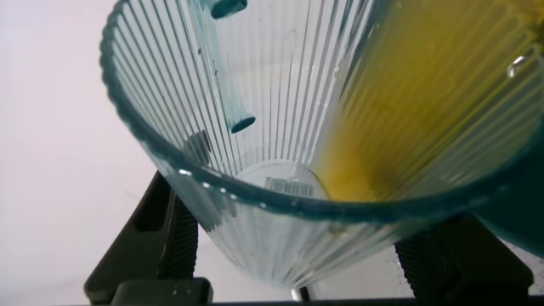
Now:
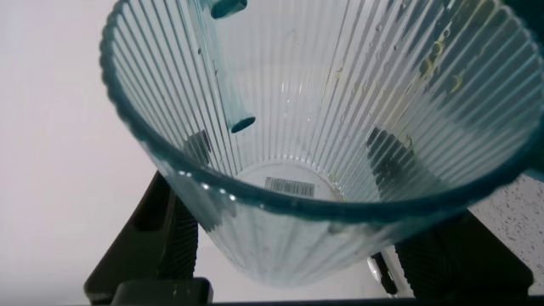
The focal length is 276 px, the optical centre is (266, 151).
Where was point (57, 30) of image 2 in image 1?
out of view
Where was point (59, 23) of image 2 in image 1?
out of view
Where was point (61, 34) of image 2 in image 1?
out of view
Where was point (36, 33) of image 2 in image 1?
out of view
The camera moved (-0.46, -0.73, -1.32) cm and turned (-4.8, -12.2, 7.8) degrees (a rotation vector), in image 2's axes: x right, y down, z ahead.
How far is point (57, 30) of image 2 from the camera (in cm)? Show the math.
Match in image 1: out of view, so can't triangulate
Depth by eye ≈ 31.5 cm
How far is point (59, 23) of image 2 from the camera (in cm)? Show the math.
Match in image 1: out of view, so can't triangulate
Depth by eye ≈ 31.2 cm
